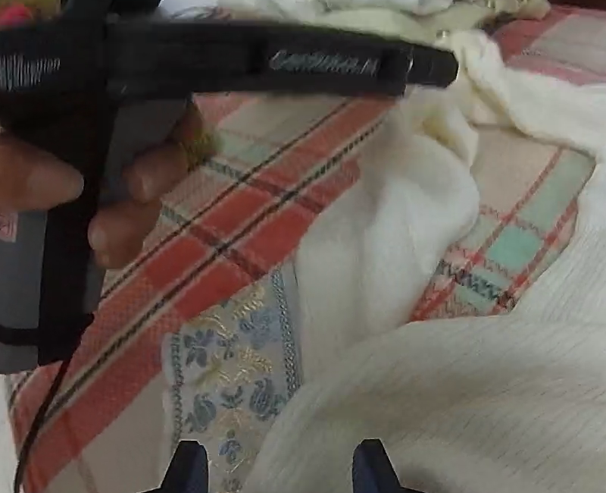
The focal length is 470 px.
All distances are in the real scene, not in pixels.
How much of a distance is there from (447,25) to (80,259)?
0.267 m

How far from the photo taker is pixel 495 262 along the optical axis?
0.171 metres

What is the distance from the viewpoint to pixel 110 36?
0.098 metres

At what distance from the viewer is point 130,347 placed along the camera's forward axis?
0.696ft

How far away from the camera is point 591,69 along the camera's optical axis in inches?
9.95

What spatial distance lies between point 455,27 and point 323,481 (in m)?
0.289

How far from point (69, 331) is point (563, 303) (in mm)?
175

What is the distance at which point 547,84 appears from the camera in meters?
0.226

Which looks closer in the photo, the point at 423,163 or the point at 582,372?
the point at 582,372

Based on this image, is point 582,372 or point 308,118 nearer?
point 582,372

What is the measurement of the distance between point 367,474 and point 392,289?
90 mm

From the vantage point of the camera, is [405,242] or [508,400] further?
[405,242]

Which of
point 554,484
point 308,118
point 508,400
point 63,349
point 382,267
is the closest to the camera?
point 554,484

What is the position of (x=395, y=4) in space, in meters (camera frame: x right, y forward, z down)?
(0.057, 0.261, -0.153)

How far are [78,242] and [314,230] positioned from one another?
0.113m

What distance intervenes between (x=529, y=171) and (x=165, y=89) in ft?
0.555

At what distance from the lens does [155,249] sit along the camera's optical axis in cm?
27.1

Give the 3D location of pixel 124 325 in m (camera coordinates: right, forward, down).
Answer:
(-0.093, 0.228, 0.039)

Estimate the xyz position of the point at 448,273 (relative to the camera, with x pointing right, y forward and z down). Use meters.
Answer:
(0.056, 0.176, 0.009)

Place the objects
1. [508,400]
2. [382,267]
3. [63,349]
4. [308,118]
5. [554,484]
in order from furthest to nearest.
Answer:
[308,118], [382,267], [63,349], [508,400], [554,484]

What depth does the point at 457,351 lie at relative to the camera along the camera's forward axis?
5.20 inches

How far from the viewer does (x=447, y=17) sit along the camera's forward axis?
11.06 inches

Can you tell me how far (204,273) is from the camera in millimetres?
234
